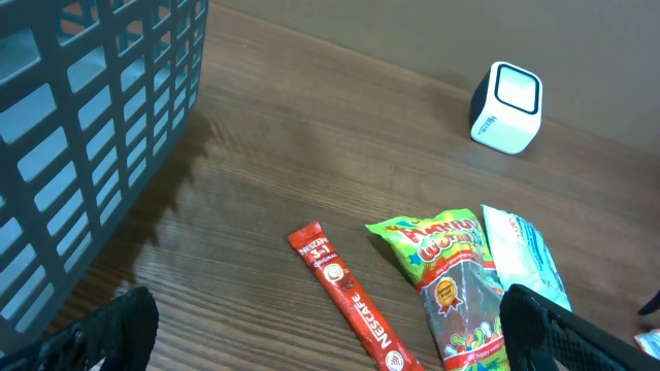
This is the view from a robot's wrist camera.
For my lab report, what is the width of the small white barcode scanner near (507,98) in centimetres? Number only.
10.9
